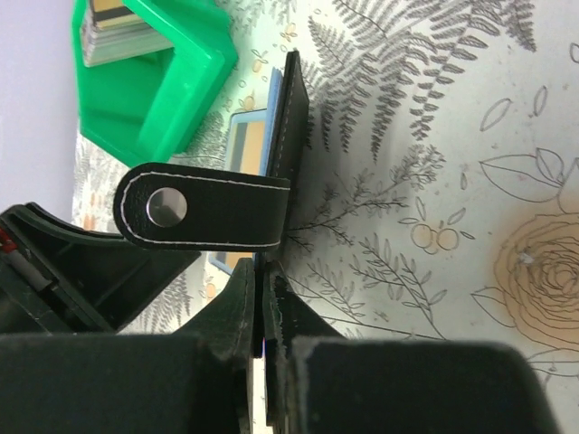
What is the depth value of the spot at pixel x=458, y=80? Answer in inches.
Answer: roughly 5.9 inches
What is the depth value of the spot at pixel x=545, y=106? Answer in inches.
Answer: roughly 5.0 inches
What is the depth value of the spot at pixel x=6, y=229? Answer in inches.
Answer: roughly 8.1 inches
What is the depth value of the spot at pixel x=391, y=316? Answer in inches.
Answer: roughly 6.5 inches
